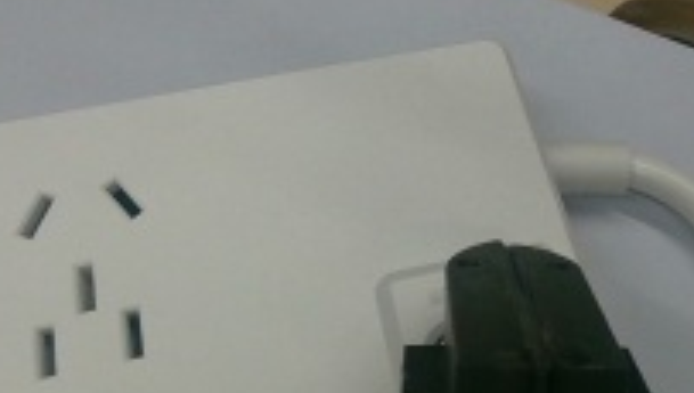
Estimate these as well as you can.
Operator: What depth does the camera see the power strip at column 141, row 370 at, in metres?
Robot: 0.113 metres
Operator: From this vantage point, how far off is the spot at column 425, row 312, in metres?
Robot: 0.112 metres
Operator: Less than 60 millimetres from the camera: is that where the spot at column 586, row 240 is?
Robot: no
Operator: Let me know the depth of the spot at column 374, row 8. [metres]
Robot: 0.177 metres
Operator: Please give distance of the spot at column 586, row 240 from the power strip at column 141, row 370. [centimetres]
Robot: 8.6 centimetres
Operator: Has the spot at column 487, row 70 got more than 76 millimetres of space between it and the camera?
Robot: yes
